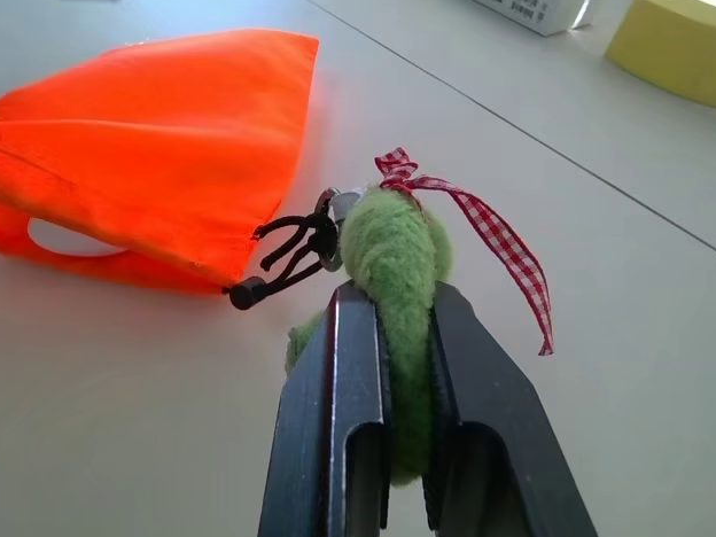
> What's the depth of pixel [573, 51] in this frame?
Roughly 39.0 cm
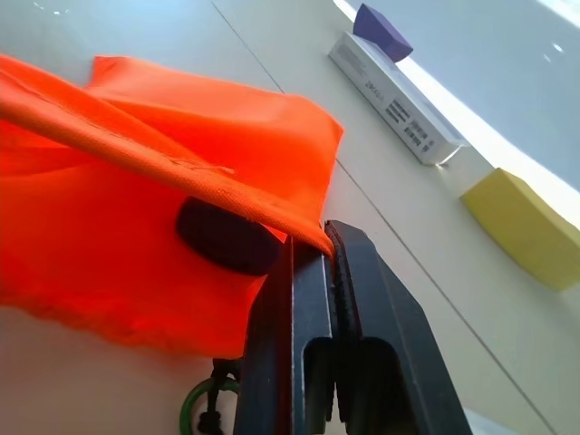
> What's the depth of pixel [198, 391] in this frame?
Roughly 10.7 cm
